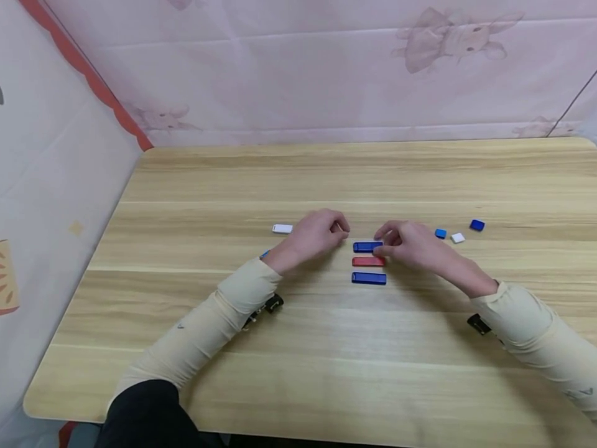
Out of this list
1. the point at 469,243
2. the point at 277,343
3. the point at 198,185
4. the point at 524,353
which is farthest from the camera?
the point at 198,185

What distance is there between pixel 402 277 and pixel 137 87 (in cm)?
64.9

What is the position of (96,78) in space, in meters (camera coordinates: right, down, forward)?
(-0.391, -0.311, 0.585)

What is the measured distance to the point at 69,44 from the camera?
52.9 cm

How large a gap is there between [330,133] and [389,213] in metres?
0.24

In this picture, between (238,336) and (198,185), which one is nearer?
(238,336)

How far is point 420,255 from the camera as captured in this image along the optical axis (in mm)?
410

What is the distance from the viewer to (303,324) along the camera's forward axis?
47.1 centimetres

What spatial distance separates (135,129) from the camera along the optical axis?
27.27 inches

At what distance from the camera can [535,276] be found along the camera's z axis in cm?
46.7

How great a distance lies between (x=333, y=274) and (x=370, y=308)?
0.279 ft

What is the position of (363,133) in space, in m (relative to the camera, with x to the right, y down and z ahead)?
(0.144, -0.221, 0.658)

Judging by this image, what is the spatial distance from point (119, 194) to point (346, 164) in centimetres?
50.3

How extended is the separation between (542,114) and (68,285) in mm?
979

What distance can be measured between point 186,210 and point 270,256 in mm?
299

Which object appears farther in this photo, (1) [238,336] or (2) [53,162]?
(2) [53,162]

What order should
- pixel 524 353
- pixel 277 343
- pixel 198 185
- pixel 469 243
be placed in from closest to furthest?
pixel 524 353
pixel 277 343
pixel 469 243
pixel 198 185

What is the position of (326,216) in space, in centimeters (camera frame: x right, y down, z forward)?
(4.1, -1.3, 44.4)

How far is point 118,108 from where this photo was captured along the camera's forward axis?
0.64m

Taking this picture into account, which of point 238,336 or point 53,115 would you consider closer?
point 238,336

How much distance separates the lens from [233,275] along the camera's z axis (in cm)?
39.8

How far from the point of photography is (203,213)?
0.62 metres

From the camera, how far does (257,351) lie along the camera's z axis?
454 mm
